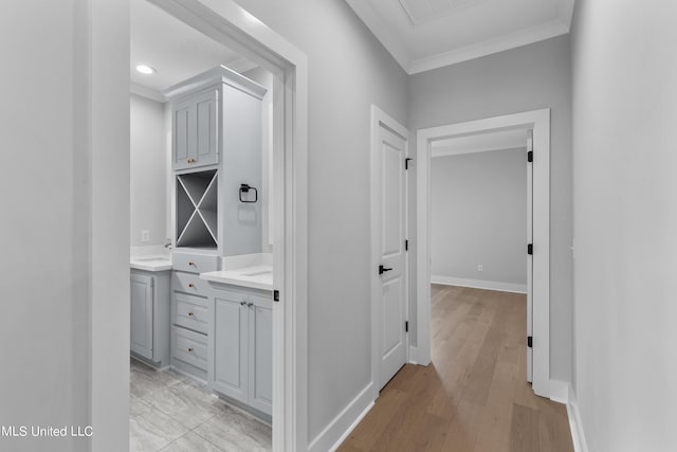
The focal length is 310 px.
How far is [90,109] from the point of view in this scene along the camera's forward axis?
86cm

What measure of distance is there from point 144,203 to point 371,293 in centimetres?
283

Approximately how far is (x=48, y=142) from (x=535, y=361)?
304cm

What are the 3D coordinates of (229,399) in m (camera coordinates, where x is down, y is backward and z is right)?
(1.29, -2.31, -0.81)

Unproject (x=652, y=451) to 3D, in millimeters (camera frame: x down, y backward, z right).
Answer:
(499, -689, 695)

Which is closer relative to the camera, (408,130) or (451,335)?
(408,130)

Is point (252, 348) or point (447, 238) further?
point (447, 238)

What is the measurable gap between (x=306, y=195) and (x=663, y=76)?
4.32 ft

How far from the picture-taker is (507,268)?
5.96 meters

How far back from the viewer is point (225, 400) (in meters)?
2.33

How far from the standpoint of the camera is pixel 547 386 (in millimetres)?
2336

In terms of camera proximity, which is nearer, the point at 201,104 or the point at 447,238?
the point at 201,104

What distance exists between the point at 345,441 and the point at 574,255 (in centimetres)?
189

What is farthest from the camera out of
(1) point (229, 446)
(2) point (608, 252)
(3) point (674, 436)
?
(1) point (229, 446)

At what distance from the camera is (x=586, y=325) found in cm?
155

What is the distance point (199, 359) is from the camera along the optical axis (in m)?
2.59

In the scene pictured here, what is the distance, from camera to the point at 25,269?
78cm

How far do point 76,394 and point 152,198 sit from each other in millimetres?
3200

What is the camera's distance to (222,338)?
224cm

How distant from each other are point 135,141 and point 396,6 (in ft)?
9.80

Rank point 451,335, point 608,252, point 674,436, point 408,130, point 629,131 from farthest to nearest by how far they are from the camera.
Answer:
point 451,335 > point 408,130 > point 608,252 > point 629,131 > point 674,436

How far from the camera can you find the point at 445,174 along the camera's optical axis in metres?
6.59

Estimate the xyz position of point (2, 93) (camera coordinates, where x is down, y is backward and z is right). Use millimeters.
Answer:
(-316, -743, -802)
